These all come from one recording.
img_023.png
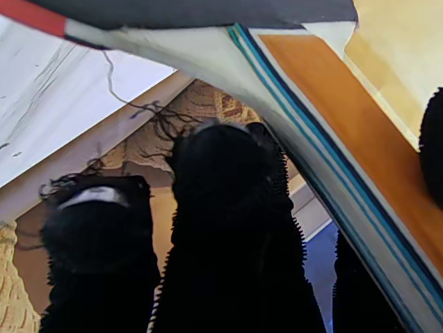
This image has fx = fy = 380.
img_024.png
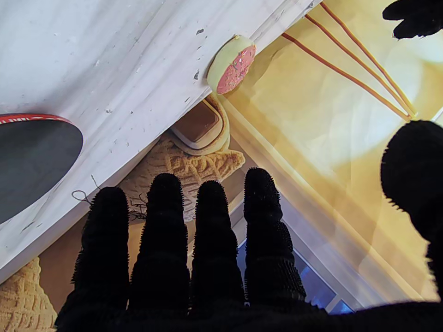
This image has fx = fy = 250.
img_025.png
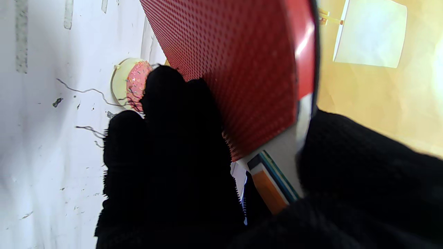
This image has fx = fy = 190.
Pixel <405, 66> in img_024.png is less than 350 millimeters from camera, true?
No.
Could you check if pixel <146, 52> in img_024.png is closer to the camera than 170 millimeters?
No.
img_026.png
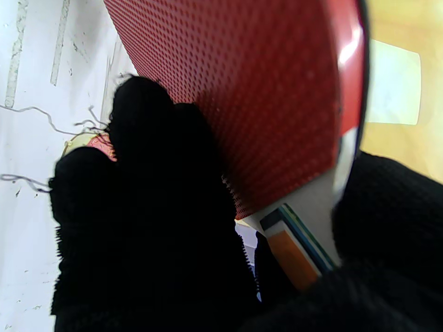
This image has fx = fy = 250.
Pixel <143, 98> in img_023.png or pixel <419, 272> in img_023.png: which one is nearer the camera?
pixel <419, 272> in img_023.png
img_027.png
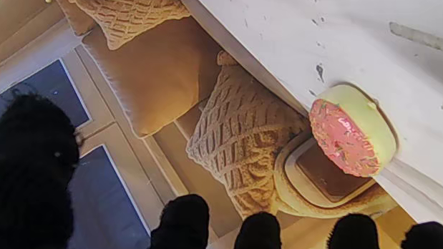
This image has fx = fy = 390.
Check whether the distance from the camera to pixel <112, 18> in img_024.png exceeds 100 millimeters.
Yes.
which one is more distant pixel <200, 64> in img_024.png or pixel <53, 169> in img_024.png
pixel <200, 64> in img_024.png
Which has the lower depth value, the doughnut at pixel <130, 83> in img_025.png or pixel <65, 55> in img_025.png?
pixel <65, 55> in img_025.png
